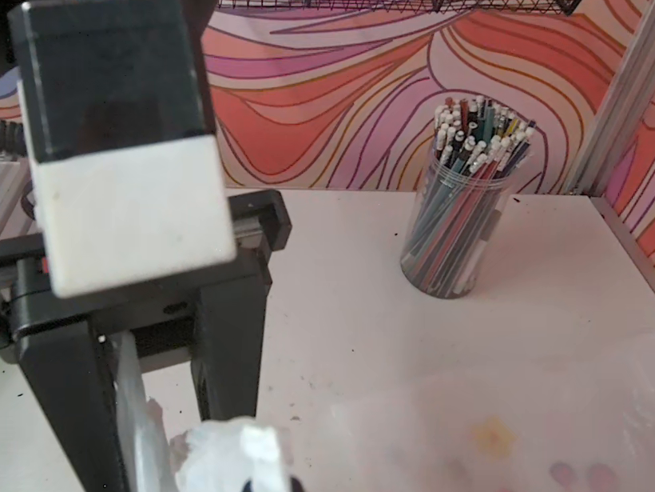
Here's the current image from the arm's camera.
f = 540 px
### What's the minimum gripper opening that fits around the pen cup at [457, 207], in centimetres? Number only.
7.7

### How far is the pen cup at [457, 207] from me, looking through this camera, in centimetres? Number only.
51.8

